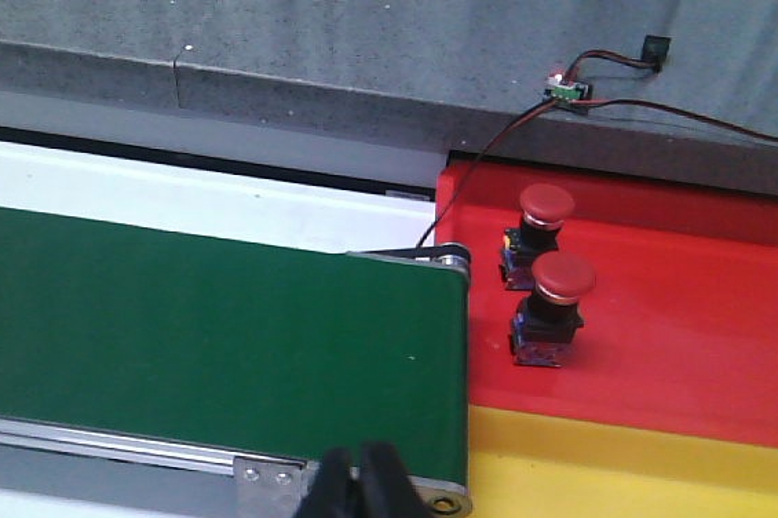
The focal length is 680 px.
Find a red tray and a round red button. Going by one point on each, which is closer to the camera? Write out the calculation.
Red tray: at (685, 350), depth ≈ 48.0 cm
Round red button: at (563, 274), depth ≈ 41.3 cm
Comparison: 41.3 < 48.0
Closer to the camera: round red button
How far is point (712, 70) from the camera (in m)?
0.58
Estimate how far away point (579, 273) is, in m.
0.41
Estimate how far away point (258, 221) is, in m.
0.55
